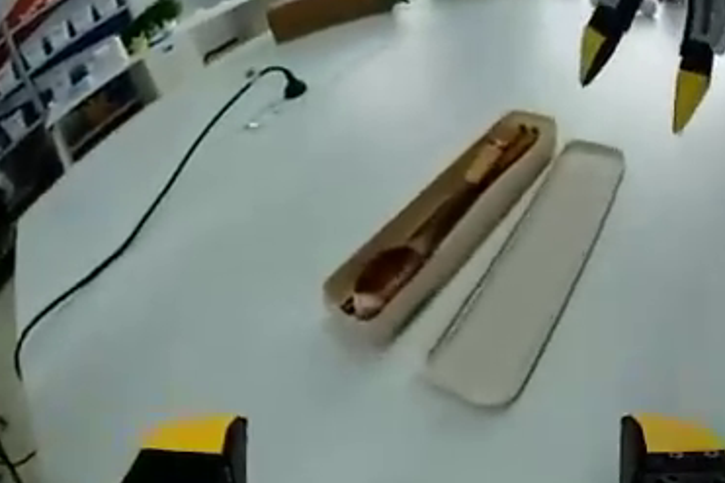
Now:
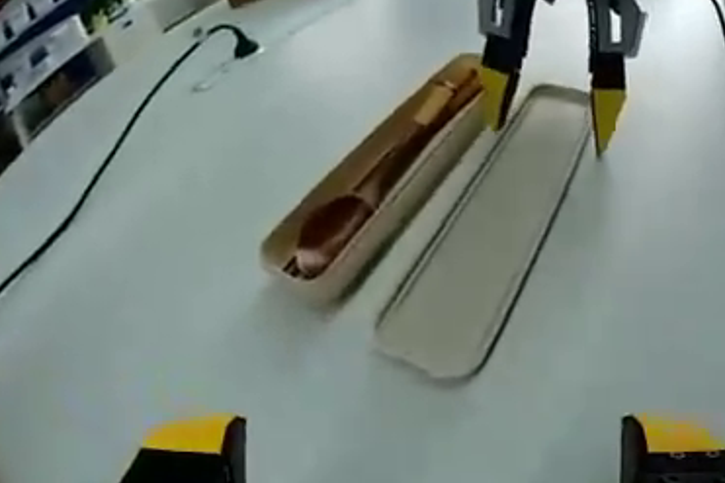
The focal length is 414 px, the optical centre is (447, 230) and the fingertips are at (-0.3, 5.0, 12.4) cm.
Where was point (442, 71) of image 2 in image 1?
[493, 129]
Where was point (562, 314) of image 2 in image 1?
[591, 348]
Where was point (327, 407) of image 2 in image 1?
[379, 431]
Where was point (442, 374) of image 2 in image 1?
[483, 402]
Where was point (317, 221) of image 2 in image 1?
[374, 268]
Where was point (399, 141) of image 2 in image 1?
[451, 196]
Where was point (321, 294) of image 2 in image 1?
[376, 332]
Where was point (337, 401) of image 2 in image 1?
[388, 426]
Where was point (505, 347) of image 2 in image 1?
[540, 375]
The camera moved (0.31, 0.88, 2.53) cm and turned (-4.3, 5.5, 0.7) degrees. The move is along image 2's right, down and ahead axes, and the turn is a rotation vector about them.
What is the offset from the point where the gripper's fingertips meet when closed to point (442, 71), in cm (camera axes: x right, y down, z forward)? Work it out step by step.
Match in image 1: (493, 129)
Lens distortion: too large to triangulate
Estimated depth ≈ 30.8 cm
Right of the camera ≈ -0.4 cm
Down from the camera ≈ -12.4 cm
Offset = (right, down, depth) - fingertips = (-0.4, -12.4, 30.8) - (-0.3, 5.0, 12.4) = (-0.1, -17.4, 18.4) cm
Would closing now pinch that exact spot? no
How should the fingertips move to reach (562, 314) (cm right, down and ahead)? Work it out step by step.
Match in image 1: (591, 348)
Lens distortion: too large to triangulate
Estimated depth ≈ 18.8 cm
Right of the camera ≈ 5.5 cm
Down from the camera ≈ 4.0 cm
Offset = (right, down, depth) - fingertips = (5.5, 4.0, 18.8) - (-0.3, 5.0, 12.4) = (5.8, -1.0, 6.4) cm
Would closing now pinch that exact spot? no
